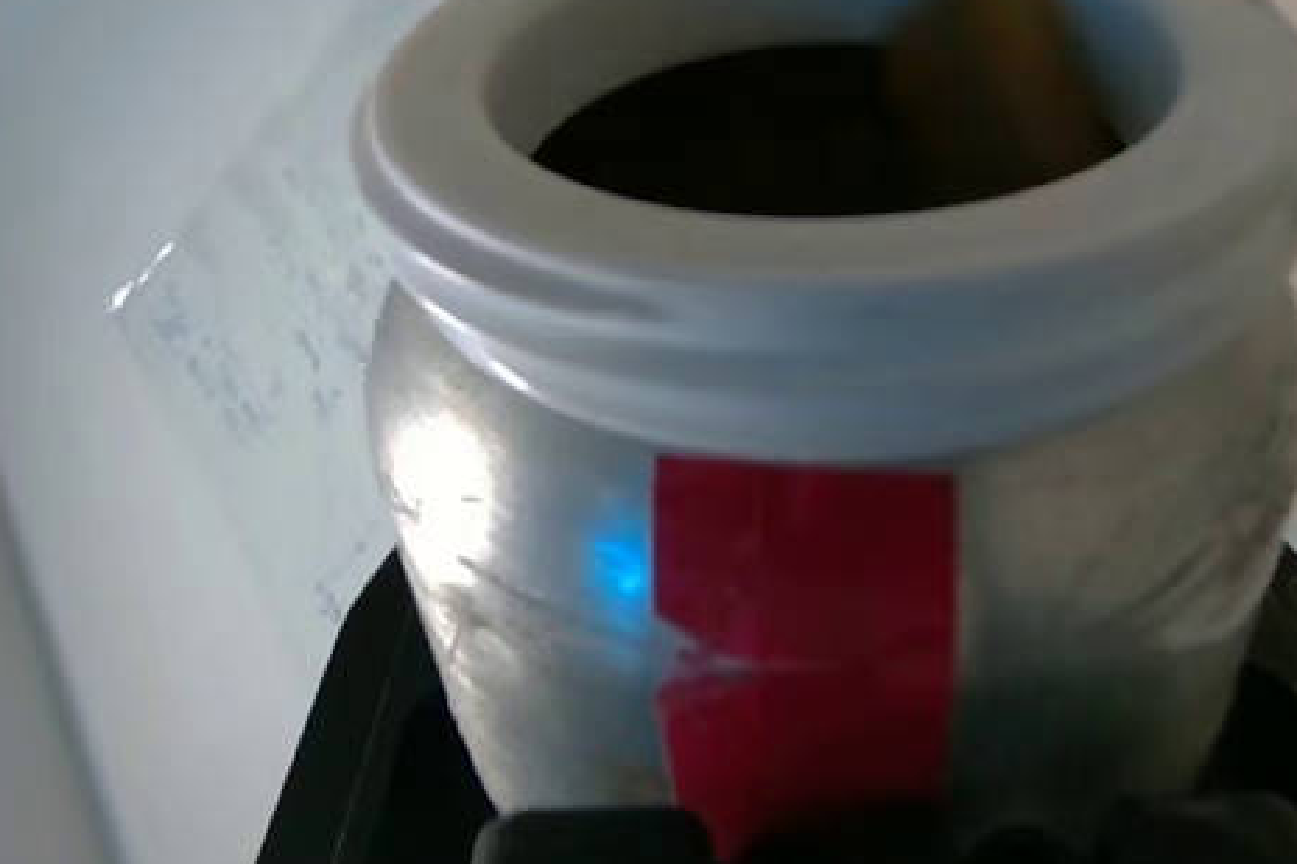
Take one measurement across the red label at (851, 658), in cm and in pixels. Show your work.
True size: about 1.4 cm
Edge pixels: (700, 658), (954, 658)
Size in pixels = 954 - 700 = 254 px
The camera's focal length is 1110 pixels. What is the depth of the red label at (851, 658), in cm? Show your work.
Distance from the camera = focal length * true size / size in pixels = 1110 * 1.4 / 254 = 6.1 cm
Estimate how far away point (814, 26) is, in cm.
8.7
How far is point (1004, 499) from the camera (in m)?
0.061
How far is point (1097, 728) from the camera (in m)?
0.066
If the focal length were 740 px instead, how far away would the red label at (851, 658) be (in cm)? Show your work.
Distance from the camera = focal length * true size / size in pixels = 740 * 1.4 / 254 = 4.1 cm
